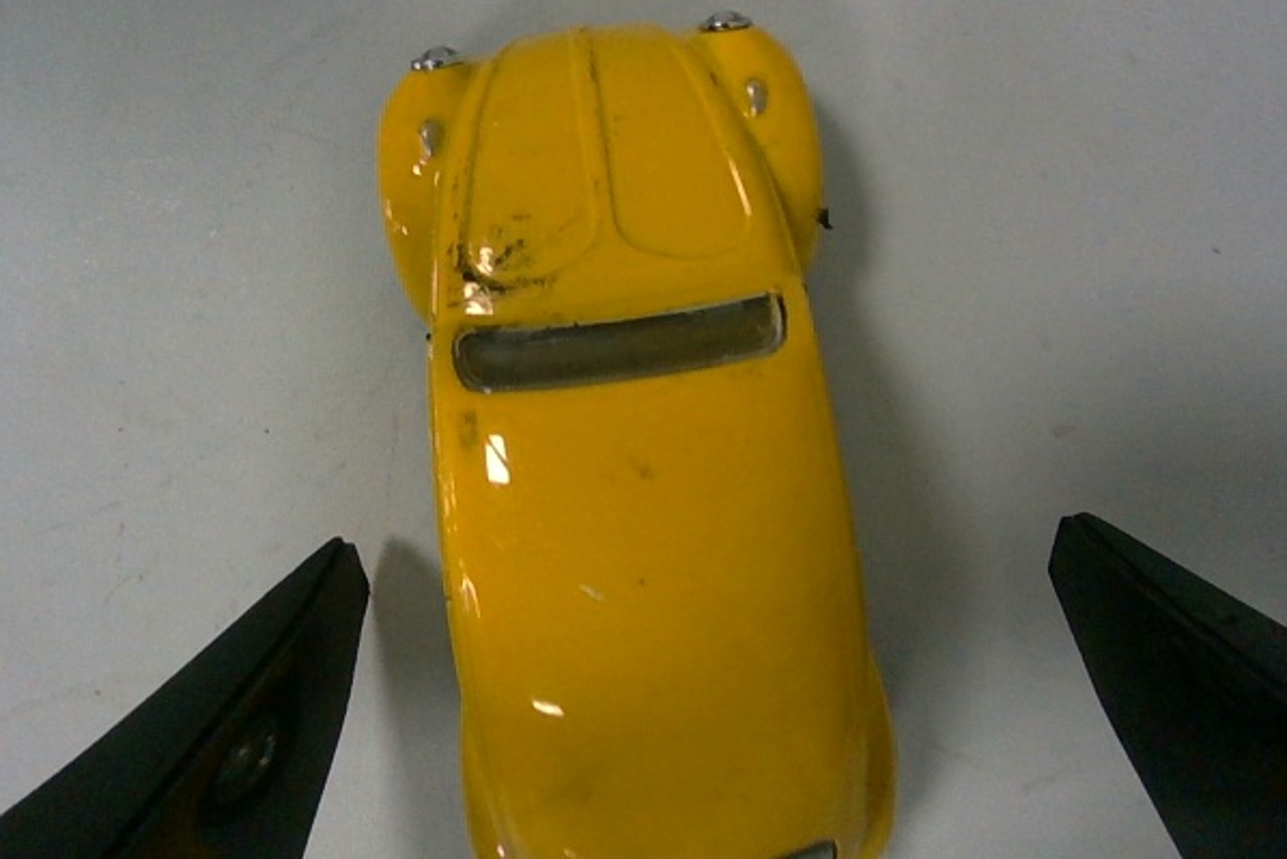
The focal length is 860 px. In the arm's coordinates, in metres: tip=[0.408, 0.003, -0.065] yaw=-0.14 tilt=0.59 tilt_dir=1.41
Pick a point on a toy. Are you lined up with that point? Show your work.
Toy: pixel (633, 474)
Spot straight below the gripper: (668, 544)
Gap right in the picture ≈ -0.005 m
Gap up in the picture ≈ 0.009 m
Picture right, in the arm's axes = (cos(yaw), sin(yaw)) = (cos(-0.14), sin(-0.14)) = (0.990, -0.140)
Picture up, in the arm's axes = (-sin(yaw), cos(yaw)) = (0.140, 0.990)
Move = gap right × picture right + gap up × picture up = -0.005 × (0.990, -0.140) + 0.009 × (0.140, 0.990) = (-0.004, 0.010) m
New position = tip + move = (0.408, 0.003) + (-0.004, 0.010) = (0.404, 0.013) m
Distance to move = √((-0.004)² + 0.010²) = 0.011 m
Lined up (within 0.02 m)? 0.011 < 0.02, so yes
